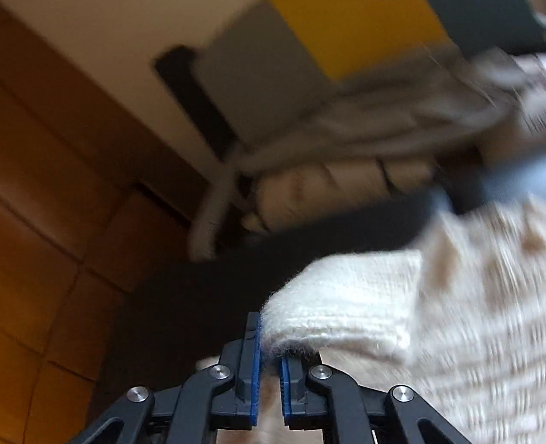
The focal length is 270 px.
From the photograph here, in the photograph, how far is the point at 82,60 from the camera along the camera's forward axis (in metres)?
0.880

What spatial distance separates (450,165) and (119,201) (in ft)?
3.724

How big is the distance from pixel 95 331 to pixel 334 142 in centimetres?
101.6

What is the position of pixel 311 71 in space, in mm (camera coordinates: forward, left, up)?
(662, -110, 429)

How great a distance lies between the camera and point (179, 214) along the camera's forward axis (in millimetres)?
1190

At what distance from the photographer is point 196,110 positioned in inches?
36.12

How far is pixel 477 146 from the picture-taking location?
1.240 feet

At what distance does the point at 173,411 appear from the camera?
5.6cm

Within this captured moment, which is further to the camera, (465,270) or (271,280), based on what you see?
(271,280)

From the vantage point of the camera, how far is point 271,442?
182mm

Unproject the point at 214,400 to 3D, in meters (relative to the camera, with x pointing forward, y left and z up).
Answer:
(0.065, 0.017, -0.053)

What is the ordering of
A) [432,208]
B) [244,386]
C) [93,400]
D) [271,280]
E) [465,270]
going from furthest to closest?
[93,400] → [271,280] → [432,208] → [465,270] → [244,386]

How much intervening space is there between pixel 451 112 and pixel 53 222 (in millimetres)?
1249

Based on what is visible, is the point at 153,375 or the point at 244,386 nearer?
the point at 244,386

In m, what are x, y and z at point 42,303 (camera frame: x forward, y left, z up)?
(0.641, 0.828, -0.267)

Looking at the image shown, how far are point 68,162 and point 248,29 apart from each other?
86.3 centimetres

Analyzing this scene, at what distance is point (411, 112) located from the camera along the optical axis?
46.5 cm

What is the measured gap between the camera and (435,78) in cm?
47.2

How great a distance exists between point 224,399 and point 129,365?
1.920ft

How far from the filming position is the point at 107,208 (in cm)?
93.6

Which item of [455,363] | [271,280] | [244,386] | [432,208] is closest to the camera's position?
[244,386]

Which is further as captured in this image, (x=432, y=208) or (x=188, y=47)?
(x=188, y=47)

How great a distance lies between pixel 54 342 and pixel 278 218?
0.908 m
